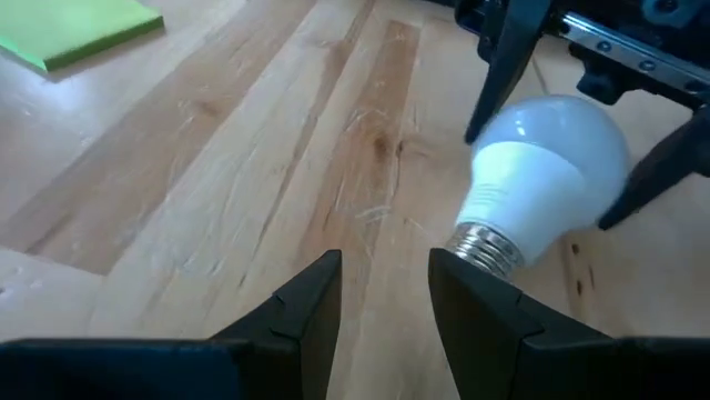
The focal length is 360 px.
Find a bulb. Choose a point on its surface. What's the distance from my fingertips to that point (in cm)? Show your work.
Where the fingertips would meet: pixel (390, 265), depth ≈ 11.0 cm
Bulb: pixel (550, 151), depth ≈ 12.5 cm
Ahead = object depth - fingertip depth = 12.5 - 11.0 = 1.5 cm
Right of the fingertips ≈ 5.8 cm
Down from the fingertips ≈ -3.7 cm
Distance = √(ahead² + right² + down²) = √(1.5² + 5.8² + (-3.7)²) = 7.0 cm
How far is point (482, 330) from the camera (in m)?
0.071
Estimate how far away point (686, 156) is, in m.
0.133
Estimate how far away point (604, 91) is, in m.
0.171
